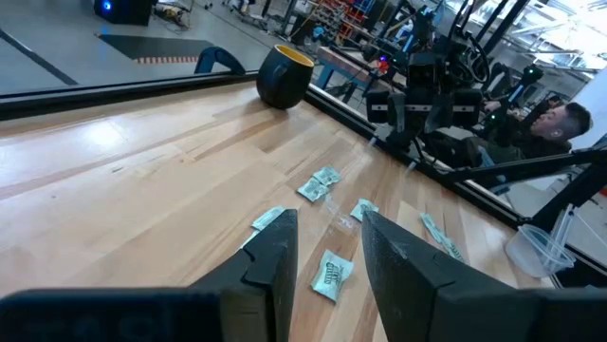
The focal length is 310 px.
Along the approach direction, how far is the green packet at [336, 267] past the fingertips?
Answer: Measured along the approach axis, the fingertips are short of the green packet at [336, 267] by 18.1 cm.
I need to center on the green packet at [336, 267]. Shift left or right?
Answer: To line up with the green packet at [336, 267], the gripper must shift right.
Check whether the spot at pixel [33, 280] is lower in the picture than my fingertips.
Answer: Yes.
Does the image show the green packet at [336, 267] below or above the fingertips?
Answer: In the image, the green packet at [336, 267] is below the fingertips.
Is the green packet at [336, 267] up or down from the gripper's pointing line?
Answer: For pointing at the green packet at [336, 267], the required vertical shift in the gripper frame is down.
